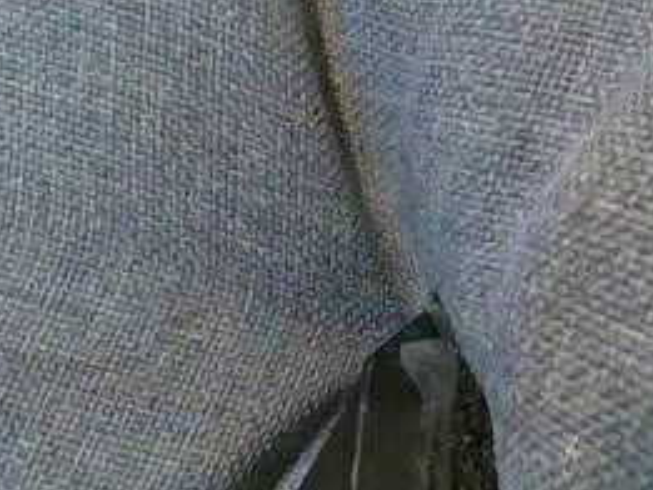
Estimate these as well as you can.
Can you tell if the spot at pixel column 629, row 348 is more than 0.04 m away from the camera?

yes

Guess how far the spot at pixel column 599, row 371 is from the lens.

0.062 m

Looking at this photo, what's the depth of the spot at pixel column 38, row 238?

0.100 m

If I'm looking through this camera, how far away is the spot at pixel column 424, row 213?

0.095 m

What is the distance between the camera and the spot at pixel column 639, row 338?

0.061 m

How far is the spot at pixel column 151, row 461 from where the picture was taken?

0.100 m

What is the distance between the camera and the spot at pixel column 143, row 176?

0.101 m

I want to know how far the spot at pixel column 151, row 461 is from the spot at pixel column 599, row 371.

0.052 m

